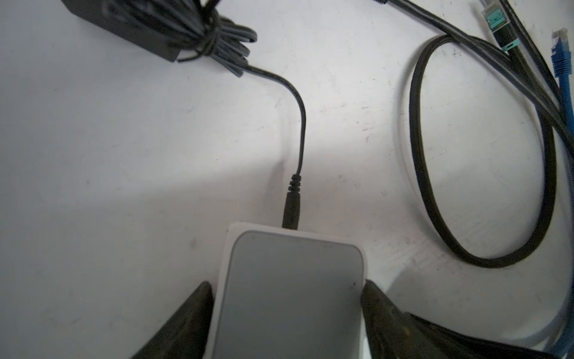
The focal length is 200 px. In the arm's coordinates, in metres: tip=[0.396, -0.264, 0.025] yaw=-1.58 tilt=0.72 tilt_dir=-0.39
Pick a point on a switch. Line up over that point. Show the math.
Switch: at (291, 310)
Where the gripper would land: (283, 291)
Offset right in the picture: about 0.000 m
Offset up in the picture: about -0.003 m
Picture right, in the arm's axes = (cos(yaw), sin(yaw)) = (cos(-1.58), sin(-1.58)) = (-0.009, -1.000)
Picture up, in the arm's axes = (-sin(yaw), cos(yaw)) = (1.000, -0.009)
Move = offset right * picture right + offset up * picture up = 0.000 * (-0.009, -1.000) + (-0.003) * (1.000, -0.009) = (-0.003, 0.000) m
Target = tip + move = (0.396, -0.264) + (-0.003, 0.000) = (0.393, -0.264) m
Length of the move = sqrt((-0.003)^2 + 0.000^2) = 0.003 m
Already lined up (within 0.02 m)? 0.003 < 0.02, so yes
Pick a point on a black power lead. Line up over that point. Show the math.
Black power lead: at (291, 208)
Where the gripper would land: (283, 291)
Offset right in the picture: about 0.006 m
Offset up in the picture: about 0.036 m
Picture right, in the arm's axes = (cos(yaw), sin(yaw)) = (cos(-1.58), sin(-1.58)) = (-0.009, -1.000)
Picture up, in the arm's axes = (-sin(yaw), cos(yaw)) = (1.000, -0.009)
Move = offset right * picture right + offset up * picture up = 0.006 * (-0.009, -1.000) + 0.036 * (1.000, -0.009) = (0.036, -0.006) m
Target = tip + move = (0.396, -0.264) + (0.036, -0.006) = (0.432, -0.270) m
Length of the move = sqrt(0.036^2 + (-0.006)^2) = 0.036 m
Already lined up (within 0.02 m)? 0.036 >= 0.02, so no
